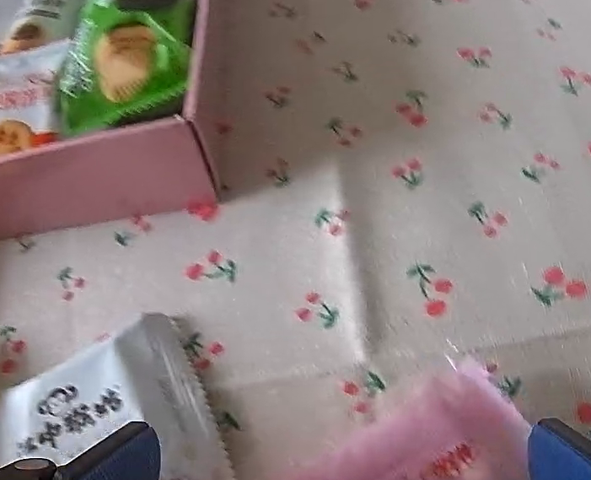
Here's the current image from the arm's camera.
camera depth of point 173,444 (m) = 0.17
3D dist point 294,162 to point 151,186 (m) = 0.05
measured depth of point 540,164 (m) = 0.22
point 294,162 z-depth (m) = 0.23
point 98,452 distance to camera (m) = 0.10
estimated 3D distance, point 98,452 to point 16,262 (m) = 0.15
